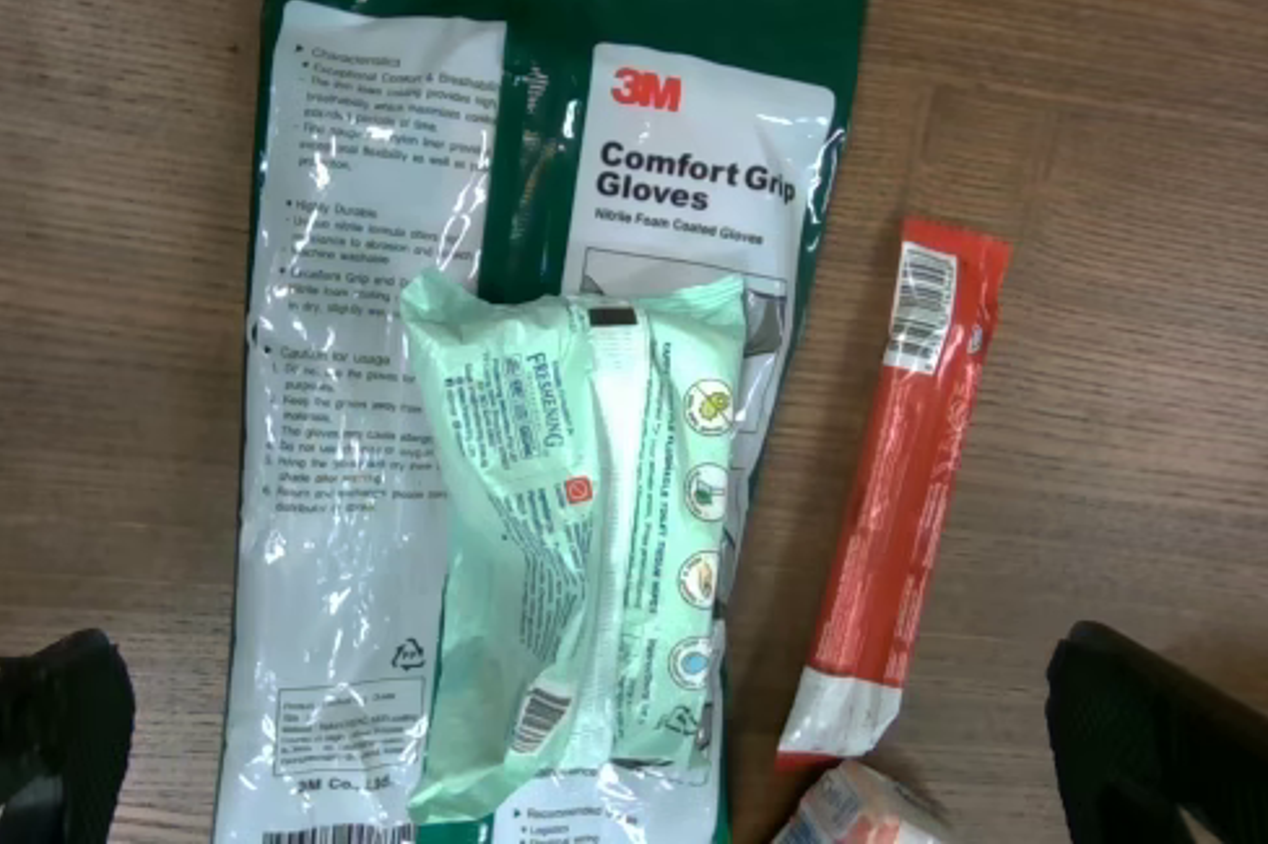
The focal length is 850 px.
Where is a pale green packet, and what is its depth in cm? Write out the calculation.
Location: (575, 388)
Edge pixels: (572, 299), (582, 766)
Size in the image = sqrt((582 - 572)^2 + (766 - 299)^2) = 467 px
Real size ≈ 10.8 cm
Distance = focal length * real size / size in the image = 850 * 10.8 / 467 = 19.7 cm
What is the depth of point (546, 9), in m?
0.194
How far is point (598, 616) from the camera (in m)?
0.184
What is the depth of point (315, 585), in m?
0.197
